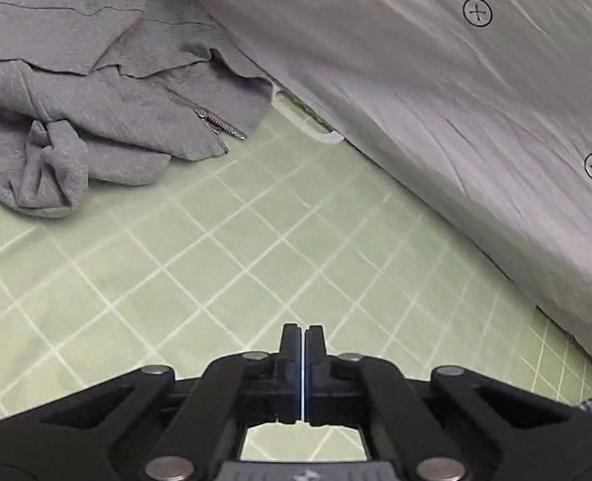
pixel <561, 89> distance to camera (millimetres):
362
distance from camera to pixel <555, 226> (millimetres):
393
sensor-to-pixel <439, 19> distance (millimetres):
377
